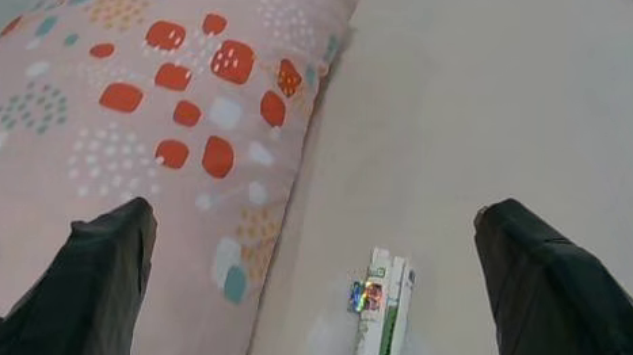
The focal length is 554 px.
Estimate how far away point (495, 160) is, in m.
0.513
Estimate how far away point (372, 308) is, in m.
0.412
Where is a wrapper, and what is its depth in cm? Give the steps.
Location: (380, 343)
Edges: (357, 343), (402, 350)
Apparent size = √((402 - 357)² + (350 - 343)²) = 46 px
Physical size ≈ 3.1 cm
Distance from the camera = focal length × physical size / apparent size = 554 × 3.1 / 46 = 37.3 cm
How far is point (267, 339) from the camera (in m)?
0.409
